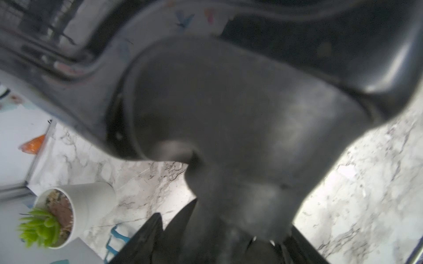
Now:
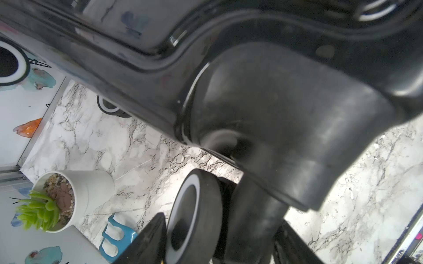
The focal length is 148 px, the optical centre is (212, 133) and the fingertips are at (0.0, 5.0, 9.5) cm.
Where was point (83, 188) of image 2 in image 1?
[82, 202]
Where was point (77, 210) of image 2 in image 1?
[77, 225]
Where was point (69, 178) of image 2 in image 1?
[67, 194]
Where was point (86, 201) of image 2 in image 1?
[86, 214]
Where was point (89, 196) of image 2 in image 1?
[89, 209]
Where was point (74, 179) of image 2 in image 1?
[73, 194]
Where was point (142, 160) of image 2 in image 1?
[141, 169]
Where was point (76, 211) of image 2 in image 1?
[76, 225]
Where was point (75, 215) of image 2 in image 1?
[75, 230]
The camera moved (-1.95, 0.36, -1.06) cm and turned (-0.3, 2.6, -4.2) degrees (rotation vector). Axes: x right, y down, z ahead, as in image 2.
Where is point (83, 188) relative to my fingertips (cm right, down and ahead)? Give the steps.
Match in image 1: (82, 202)
Lens distortion: small
Corrected for the turn = (82, 202) rotated by (0.3, -2.6, 4.2) degrees = (65, 194)
Parallax in x = 65 - 83 = -18 px
Pixels from centre = 65 - 212 = -147 px
Depth = (focal length · move right - pixels from centre · move ahead) / parallax = (148 · (-1.95) - (-147) · (-1.06)) / (-18) = (-288.6 - 155.82) / (-18) = -444.42 / (-18) = 24.7 cm
Right of the camera ≈ -21.6 cm
Down from the camera ≈ 8.6 cm
From the fingertips = (right, down, depth) - fingertips = (-21.6, 8.6, 24.7) - (0.0, 5.0, 9.5) = (-21.6, 3.6, 15.2) cm
Is that point where the fingertips would close? no
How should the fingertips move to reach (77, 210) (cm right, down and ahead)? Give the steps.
Match in image 1: (77, 225)
Lens distortion: small
Corrected for the turn = (77, 225) rotated by (0.3, -2.6, 4.2) degrees = (58, 217)
Parallax in x = 58 - 77 = -19 px
Pixels from centre = 58 - 212 = -154 px
Depth = (focal length · move right - pixels from centre · move ahead) / parallax = (148 · (-1.95) - (-154) · (-1.06)) / (-19) = (-288.6 - 163.24) / (-19) = -451.84 / (-19) = 23.8 cm
Right of the camera ≈ -21.8 cm
Down from the camera ≈ 11.6 cm
From the fingertips = (right, down, depth) - fingertips = (-21.8, 11.6, 23.8) - (0.0, 5.0, 9.5) = (-21.8, 6.6, 14.3) cm
Is that point where the fingertips would close? no
